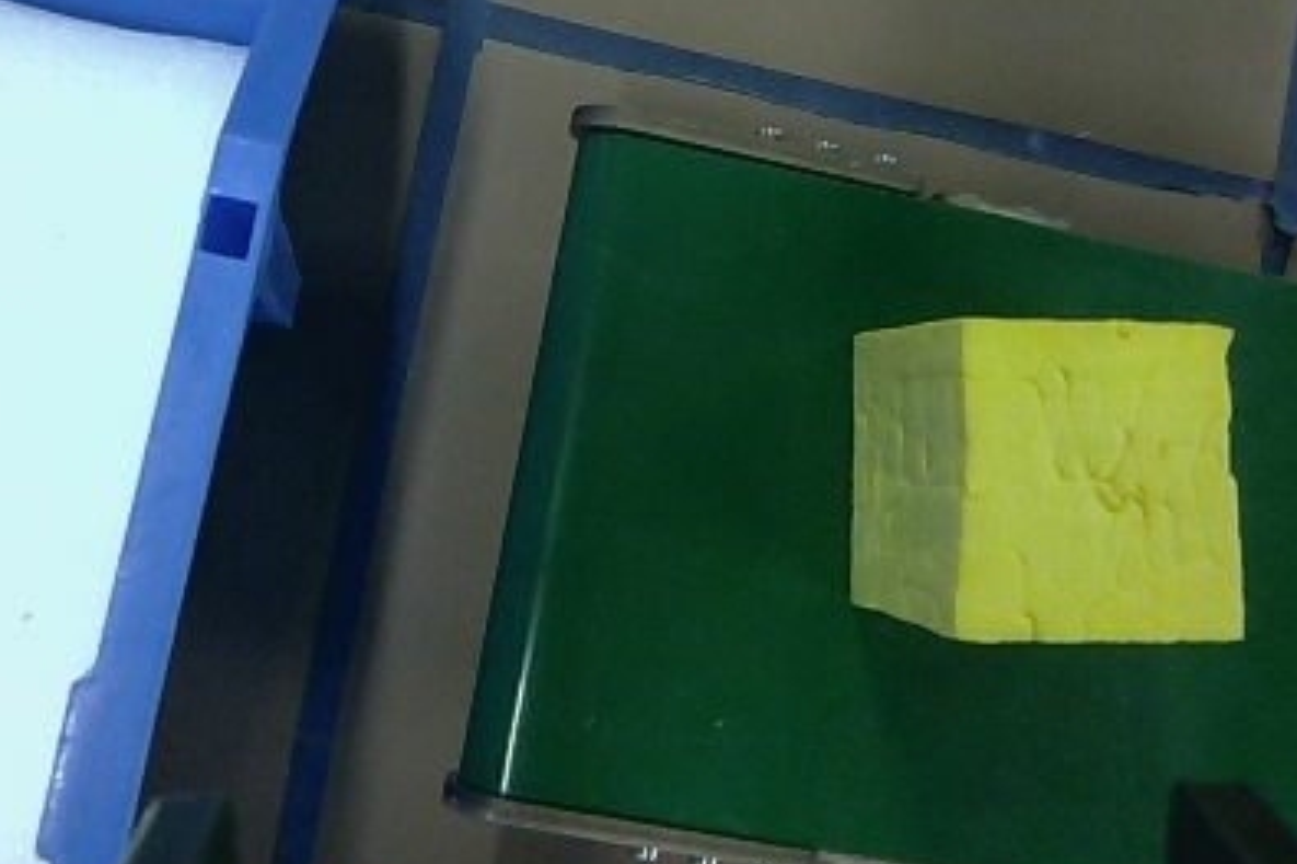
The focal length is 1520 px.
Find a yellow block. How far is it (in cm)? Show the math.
Pixel: (1049, 484)
Endpoints: (852, 481), (1236, 481)
Size in the image = 1236 - 852 = 384 px
Actual size ≈ 8.1 cm
Depth = focal length * actual size / size in the image = 1520 * 8.1 / 384 = 32.1 cm
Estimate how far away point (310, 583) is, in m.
0.402
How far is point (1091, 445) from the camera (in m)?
0.304
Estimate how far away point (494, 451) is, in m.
0.411
